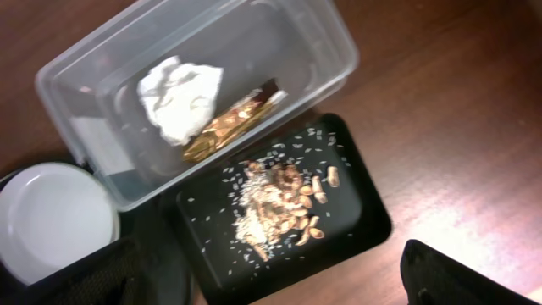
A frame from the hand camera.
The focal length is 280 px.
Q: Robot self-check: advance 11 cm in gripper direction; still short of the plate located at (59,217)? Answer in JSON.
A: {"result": true}
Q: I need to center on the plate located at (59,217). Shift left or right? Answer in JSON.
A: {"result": "left"}
